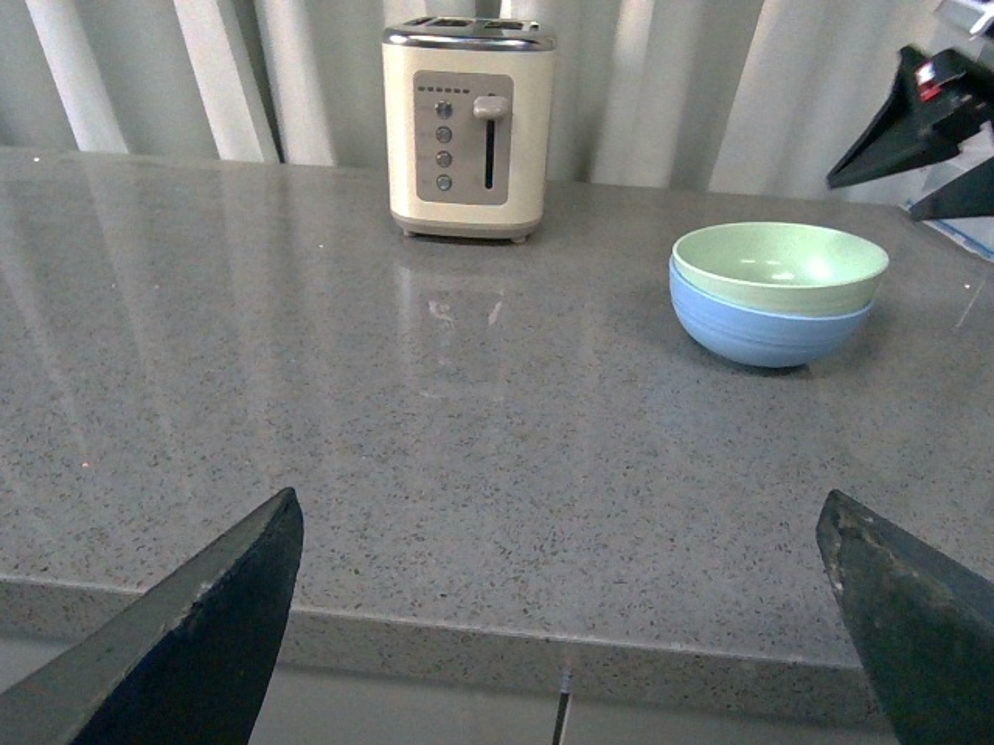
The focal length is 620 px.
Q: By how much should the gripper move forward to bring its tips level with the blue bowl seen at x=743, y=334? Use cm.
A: ~27.7 cm
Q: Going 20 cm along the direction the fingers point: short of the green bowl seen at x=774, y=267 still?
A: yes
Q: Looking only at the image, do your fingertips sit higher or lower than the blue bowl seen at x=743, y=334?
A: lower
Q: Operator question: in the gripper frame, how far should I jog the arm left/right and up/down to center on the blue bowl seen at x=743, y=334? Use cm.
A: 14.8 cm right / 10.1 cm down
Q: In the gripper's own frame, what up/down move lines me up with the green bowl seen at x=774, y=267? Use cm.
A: 8.9 cm down
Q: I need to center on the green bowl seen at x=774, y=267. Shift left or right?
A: right
